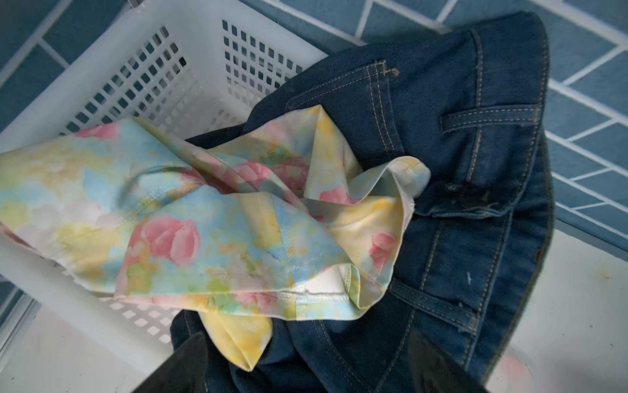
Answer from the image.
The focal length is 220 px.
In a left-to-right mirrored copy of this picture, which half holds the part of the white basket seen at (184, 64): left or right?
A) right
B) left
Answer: A
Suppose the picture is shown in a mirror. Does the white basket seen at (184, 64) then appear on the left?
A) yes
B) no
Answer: B
